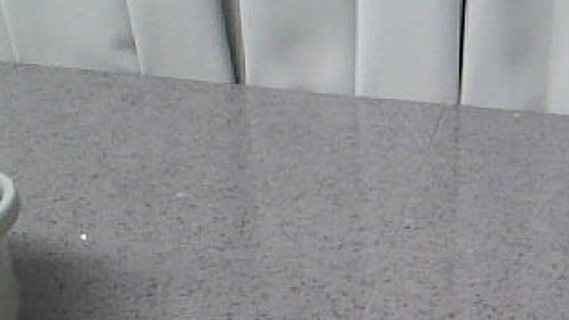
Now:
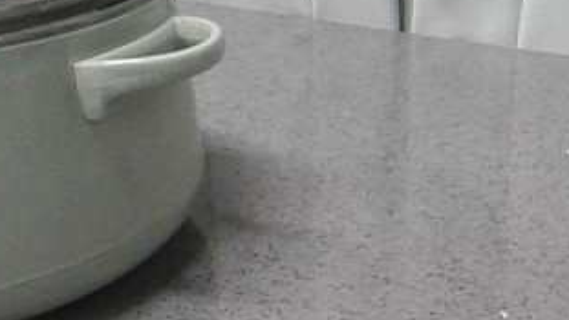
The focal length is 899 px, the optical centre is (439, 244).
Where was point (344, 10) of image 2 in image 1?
[174, 64]
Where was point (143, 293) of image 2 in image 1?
out of view
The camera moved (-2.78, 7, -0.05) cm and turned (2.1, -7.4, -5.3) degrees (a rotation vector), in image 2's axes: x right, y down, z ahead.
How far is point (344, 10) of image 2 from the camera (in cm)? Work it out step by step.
Match in image 1: (174, 64)
Lens distortion: small
Corrected for the turn = (174, 64) rotated by (-2.1, 7.4, 5.3) degrees = (313, 85)
Parallax in y = 85 − 10 = 75 px
Pixels from centre = 85 − 244 = -159 px
Depth = (focal length × move down − pixels from centre × move ahead) / parallax = (899 × 7 − (-159) × (-0.05)) / 75 = (6293 − 7.95) / 75 = 6285.05 / 75 = 83.8 cm
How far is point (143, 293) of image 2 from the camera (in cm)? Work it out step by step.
Match in image 1: out of view, so can't triangulate
Depth by eye ≈ 43.5 cm
